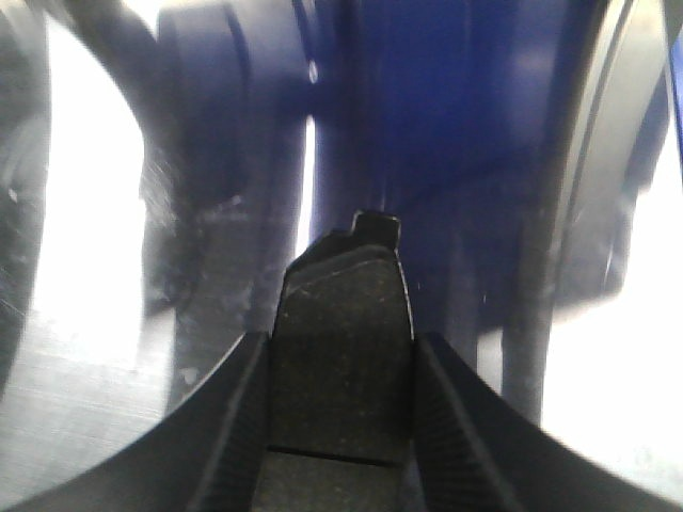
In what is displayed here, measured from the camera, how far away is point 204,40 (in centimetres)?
45.9

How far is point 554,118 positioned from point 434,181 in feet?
0.313

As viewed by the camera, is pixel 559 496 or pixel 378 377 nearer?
pixel 559 496

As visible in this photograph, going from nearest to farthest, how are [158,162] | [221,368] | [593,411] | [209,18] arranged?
[221,368], [593,411], [158,162], [209,18]

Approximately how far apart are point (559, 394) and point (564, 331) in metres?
0.035

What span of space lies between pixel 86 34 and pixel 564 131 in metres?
0.416

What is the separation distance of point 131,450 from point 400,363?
0.058 m

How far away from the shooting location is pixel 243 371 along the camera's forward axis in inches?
3.91

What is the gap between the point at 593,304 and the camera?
301 mm

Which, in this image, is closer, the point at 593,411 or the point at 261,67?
the point at 593,411

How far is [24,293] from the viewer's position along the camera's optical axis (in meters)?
0.357

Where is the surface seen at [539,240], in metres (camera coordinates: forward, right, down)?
(0.323, 0.121, 0.001)

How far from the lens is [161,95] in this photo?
1.418ft

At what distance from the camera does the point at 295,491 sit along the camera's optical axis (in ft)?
0.362

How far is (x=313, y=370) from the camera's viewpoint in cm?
11.3

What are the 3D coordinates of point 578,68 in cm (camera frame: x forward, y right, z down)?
(38.5, 17.3, -12.4)

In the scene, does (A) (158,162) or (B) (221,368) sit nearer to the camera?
(B) (221,368)

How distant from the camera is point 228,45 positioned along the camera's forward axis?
0.451 metres

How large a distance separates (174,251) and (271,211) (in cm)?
7.0

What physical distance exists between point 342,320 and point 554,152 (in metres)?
0.288

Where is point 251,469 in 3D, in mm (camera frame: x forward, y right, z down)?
(96, -16, 42)

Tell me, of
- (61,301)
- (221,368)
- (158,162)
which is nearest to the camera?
(221,368)

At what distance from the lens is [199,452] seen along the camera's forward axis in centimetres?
7.3
